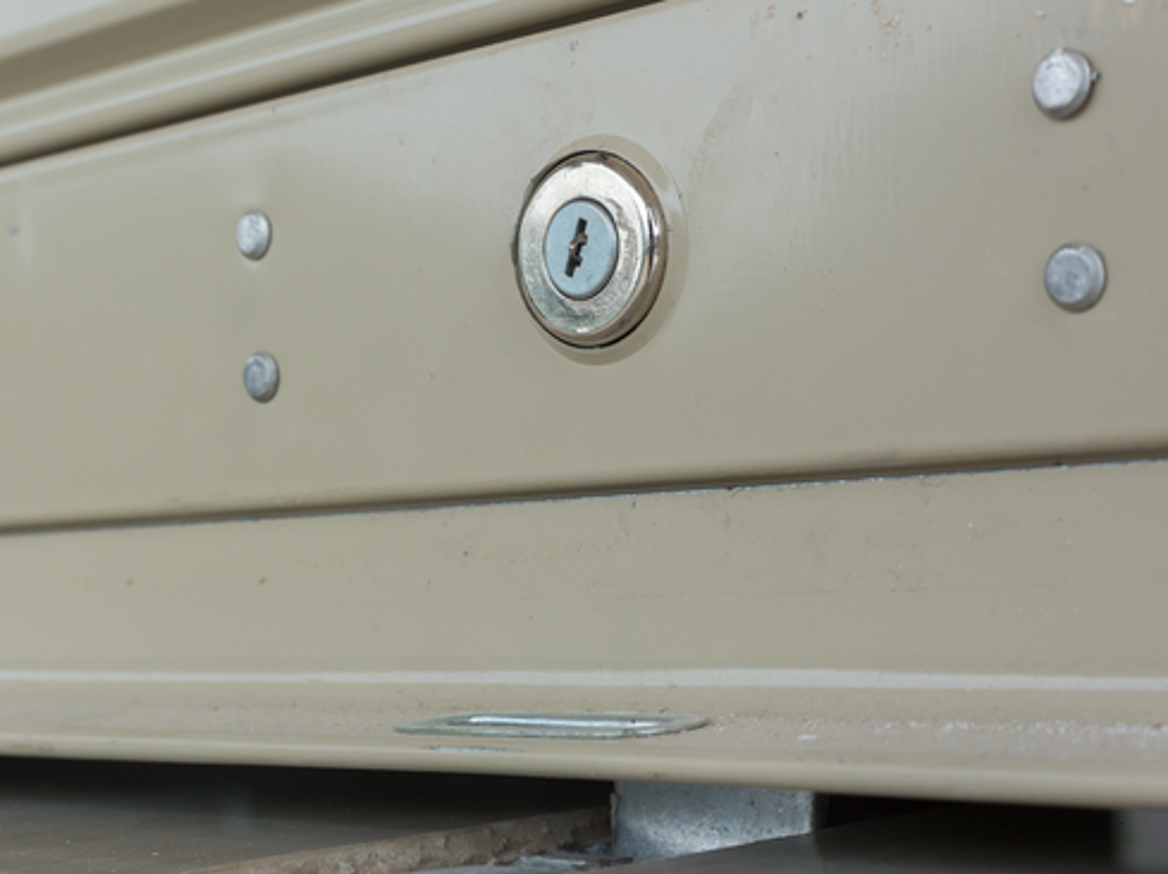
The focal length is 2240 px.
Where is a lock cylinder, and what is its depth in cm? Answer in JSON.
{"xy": [591, 249], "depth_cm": 32.0}
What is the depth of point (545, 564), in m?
0.328
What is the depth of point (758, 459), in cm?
30.8
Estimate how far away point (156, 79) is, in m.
0.366
